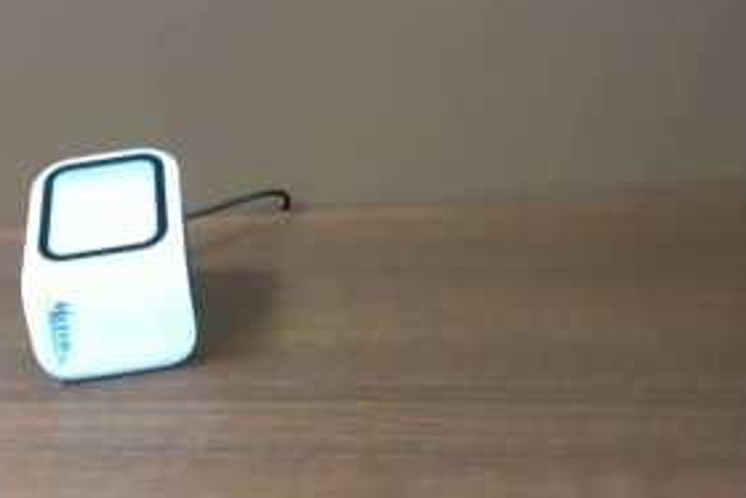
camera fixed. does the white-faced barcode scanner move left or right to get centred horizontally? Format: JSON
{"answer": "right"}
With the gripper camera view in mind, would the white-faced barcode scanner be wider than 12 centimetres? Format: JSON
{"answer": false}
